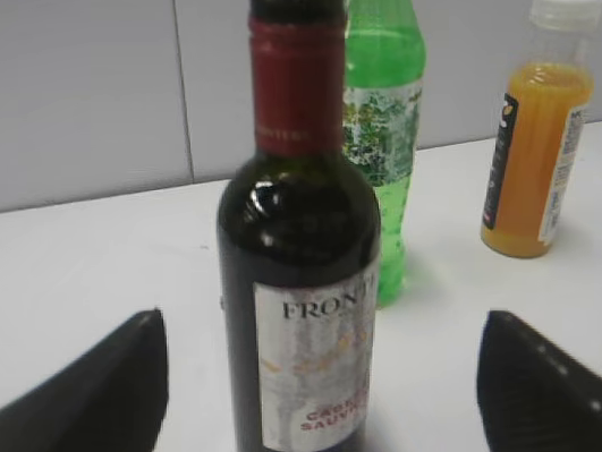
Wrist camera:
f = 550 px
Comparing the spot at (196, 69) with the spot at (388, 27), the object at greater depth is the spot at (196, 69).
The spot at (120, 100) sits 449 millimeters from the camera.
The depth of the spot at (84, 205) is 472 millimeters.
